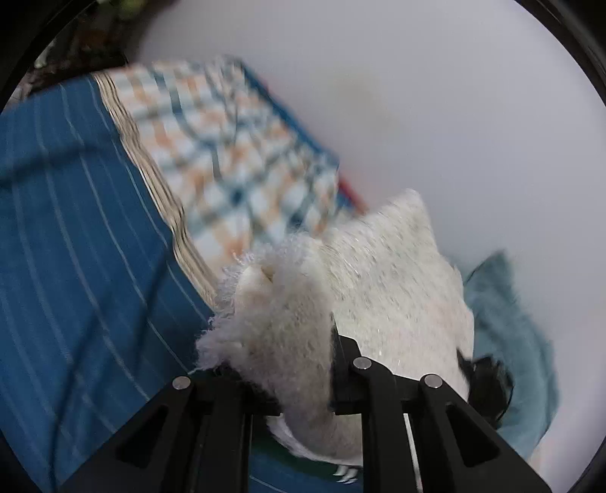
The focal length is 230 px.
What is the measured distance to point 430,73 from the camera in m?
0.453

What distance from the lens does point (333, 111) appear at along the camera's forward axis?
0.624 meters

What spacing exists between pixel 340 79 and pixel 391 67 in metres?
0.163

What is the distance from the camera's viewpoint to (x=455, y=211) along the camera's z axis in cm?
65.1

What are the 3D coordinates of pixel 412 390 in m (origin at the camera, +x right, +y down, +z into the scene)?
(0.035, 0.045, 0.062)

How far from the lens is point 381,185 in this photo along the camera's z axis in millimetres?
702

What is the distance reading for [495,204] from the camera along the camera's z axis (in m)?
0.576

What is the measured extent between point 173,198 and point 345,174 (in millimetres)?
561

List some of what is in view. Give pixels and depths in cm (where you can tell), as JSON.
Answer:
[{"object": "fuzzy cream sweater", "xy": [364, 288]}, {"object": "plaid blanket", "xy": [227, 152], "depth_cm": 42.1}, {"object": "blue striped bedsheet", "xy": [76, 228]}]

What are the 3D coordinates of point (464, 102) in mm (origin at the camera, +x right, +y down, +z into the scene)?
(471, -445, 460)

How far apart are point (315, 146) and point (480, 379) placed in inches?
27.02

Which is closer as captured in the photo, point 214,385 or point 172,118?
point 214,385

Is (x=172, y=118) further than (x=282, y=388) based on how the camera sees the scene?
Yes

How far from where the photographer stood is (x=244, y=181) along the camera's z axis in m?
0.425

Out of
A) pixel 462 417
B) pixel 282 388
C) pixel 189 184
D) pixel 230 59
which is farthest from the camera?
pixel 230 59

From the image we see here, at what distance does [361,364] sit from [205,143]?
457 millimetres

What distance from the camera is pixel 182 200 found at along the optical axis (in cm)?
31.5

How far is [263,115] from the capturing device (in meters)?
0.563
